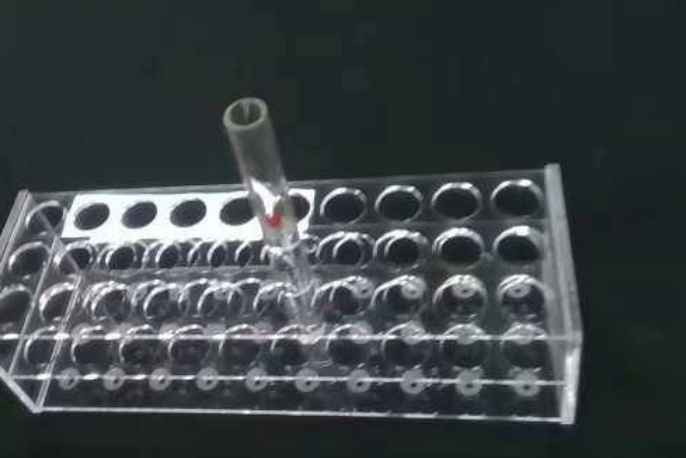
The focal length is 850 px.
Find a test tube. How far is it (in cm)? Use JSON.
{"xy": [247, 122], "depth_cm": 30.9}
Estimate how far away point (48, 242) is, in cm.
39.3
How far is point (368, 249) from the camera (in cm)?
36.0
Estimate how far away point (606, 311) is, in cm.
38.3
